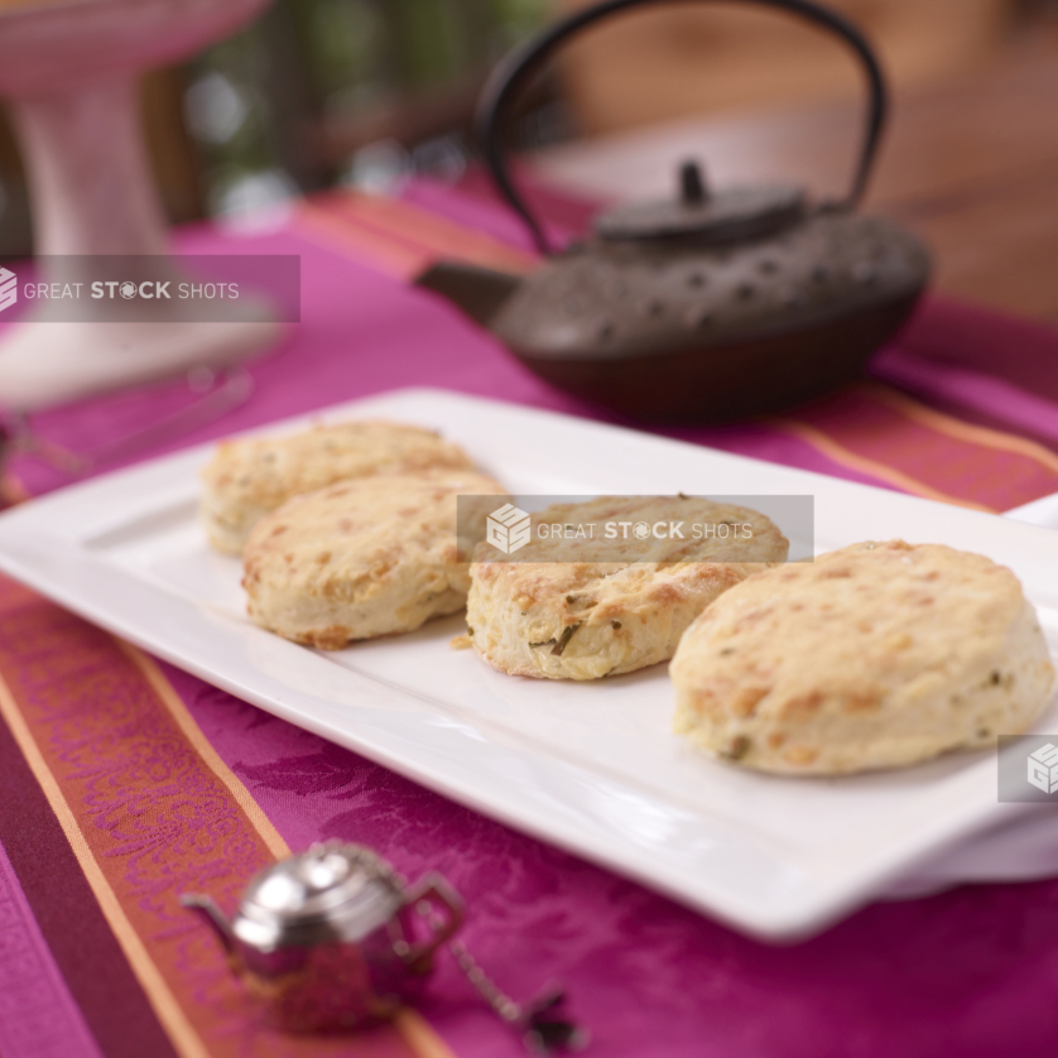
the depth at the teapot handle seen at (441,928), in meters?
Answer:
Approximately 0.374 meters.
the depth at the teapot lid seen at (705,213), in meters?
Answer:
Approximately 0.598 meters.
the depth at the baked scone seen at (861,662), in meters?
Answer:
Approximately 0.397 meters.
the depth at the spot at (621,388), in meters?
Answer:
Approximately 0.596 meters.
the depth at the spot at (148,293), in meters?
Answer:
Approximately 0.764 meters.
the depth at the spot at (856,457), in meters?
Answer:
Approximately 0.587 meters.
